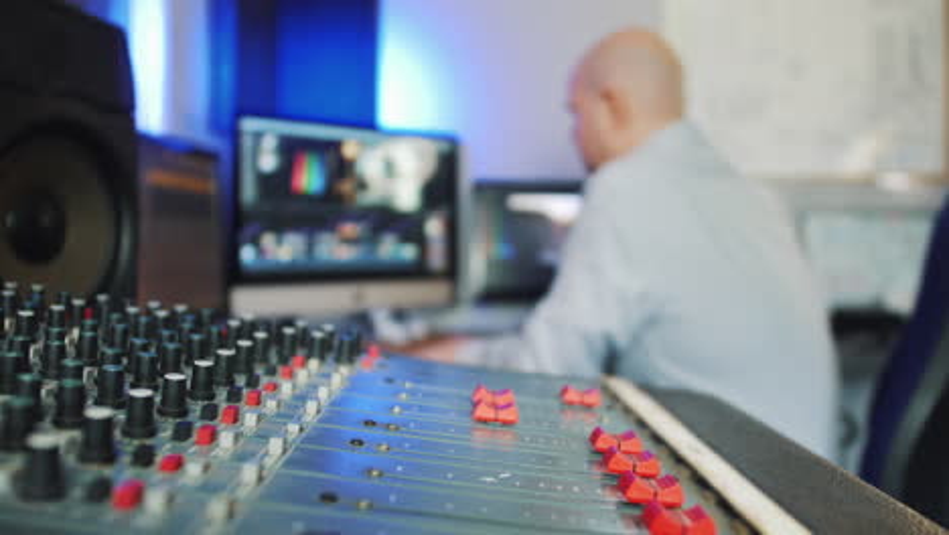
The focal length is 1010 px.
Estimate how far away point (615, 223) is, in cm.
202.5
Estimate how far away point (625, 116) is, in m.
2.369
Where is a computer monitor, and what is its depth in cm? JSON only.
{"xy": [341, 217], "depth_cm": 259.8}
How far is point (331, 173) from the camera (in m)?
2.574
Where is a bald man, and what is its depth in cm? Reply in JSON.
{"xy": [676, 260], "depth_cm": 200.7}
